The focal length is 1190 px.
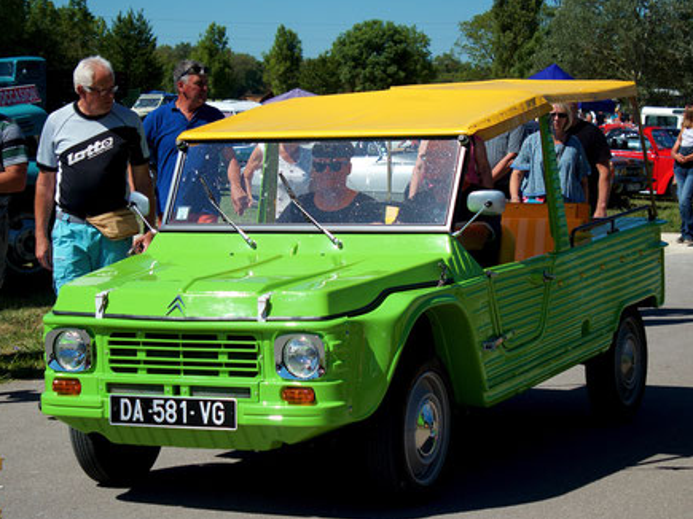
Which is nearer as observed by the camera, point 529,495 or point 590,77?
point 529,495

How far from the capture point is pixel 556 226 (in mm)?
6788

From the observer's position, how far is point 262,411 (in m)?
4.95

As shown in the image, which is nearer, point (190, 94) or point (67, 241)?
point (67, 241)

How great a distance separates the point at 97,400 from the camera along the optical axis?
5205 mm

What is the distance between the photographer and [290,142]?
21.0ft

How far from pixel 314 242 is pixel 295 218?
0.25 meters

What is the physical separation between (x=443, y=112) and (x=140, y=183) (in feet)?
6.61

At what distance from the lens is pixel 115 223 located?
7087 millimetres

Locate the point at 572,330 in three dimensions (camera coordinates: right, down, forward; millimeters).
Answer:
(1284, 402, 6811)

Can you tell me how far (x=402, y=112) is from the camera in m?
6.59

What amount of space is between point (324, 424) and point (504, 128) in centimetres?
217

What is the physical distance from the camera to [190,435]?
509 centimetres

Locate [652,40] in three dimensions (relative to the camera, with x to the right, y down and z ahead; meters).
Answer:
(18.01, -12.90, 70.63)

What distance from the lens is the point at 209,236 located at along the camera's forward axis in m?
6.38

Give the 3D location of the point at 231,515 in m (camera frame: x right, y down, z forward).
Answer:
(-0.52, 1.15, 5.37)

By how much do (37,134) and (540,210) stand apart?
952 centimetres

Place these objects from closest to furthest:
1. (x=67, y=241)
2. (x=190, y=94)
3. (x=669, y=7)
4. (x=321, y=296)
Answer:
(x=321, y=296), (x=67, y=241), (x=190, y=94), (x=669, y=7)

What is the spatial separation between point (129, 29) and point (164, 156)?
235ft

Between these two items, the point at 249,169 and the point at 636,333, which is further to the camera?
the point at 636,333

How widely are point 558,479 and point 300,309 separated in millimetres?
1915

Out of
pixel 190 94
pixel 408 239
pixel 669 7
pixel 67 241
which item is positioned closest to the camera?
pixel 408 239

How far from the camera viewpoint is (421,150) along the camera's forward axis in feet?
20.2
